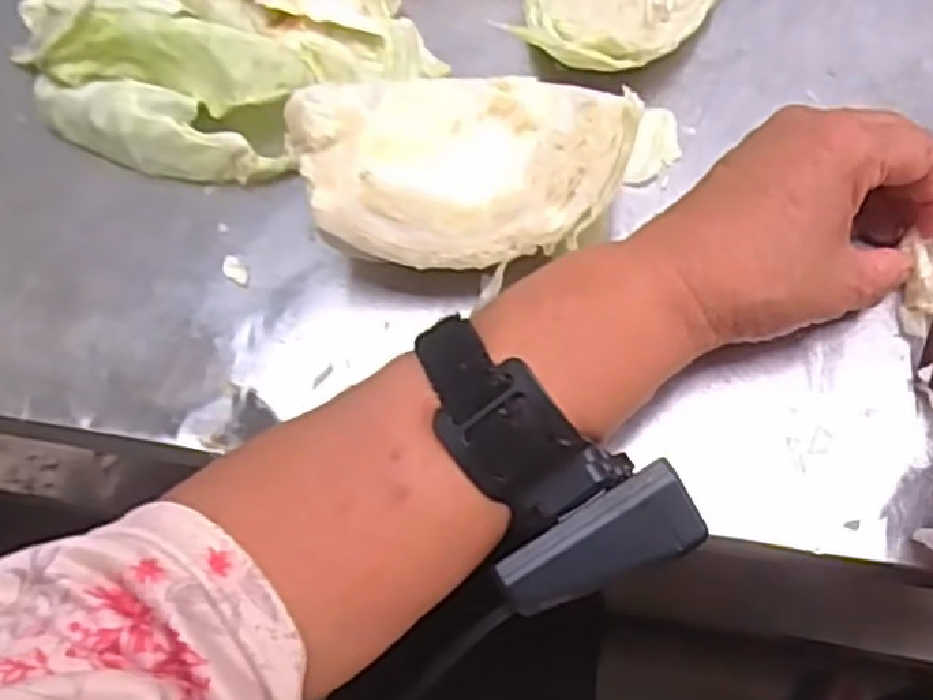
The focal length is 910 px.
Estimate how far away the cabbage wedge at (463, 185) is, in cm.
34.8
